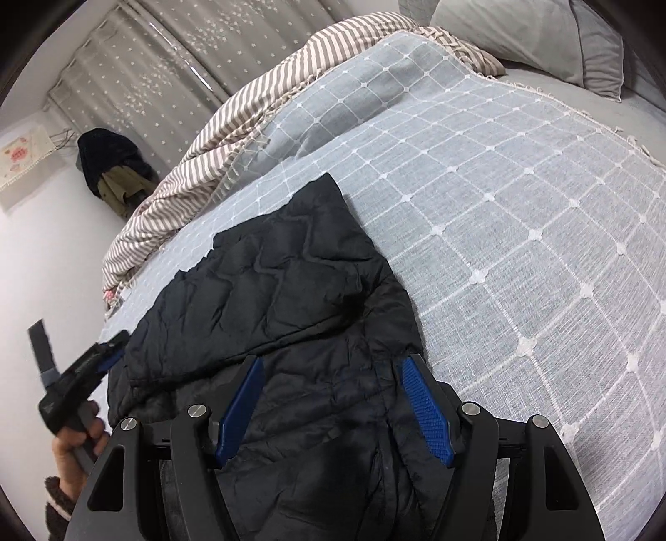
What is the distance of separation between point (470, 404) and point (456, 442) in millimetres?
17

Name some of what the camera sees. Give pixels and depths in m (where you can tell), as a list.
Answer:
- patterned curtain (187,63)
- pale blue checked cover (500,208): 0.210 m

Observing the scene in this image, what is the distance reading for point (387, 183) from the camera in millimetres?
323

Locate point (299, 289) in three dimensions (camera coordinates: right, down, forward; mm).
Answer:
(-31, -5, 230)

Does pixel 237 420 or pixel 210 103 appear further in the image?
pixel 210 103

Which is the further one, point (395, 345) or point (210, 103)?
point (210, 103)

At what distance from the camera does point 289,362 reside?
20.0 cm

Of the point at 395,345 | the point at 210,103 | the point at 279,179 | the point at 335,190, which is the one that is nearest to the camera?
the point at 395,345

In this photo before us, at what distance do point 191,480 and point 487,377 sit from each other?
0.173m

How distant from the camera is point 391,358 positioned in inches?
6.79

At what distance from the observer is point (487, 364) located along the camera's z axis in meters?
0.151

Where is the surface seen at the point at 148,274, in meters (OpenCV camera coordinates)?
(-0.664, -0.071, 0.750)

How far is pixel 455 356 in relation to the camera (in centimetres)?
16.8

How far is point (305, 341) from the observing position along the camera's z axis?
0.207 m

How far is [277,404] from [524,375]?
182 millimetres

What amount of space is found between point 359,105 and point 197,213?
0.595m

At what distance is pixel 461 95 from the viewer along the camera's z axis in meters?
0.371

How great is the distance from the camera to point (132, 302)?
0.713 meters
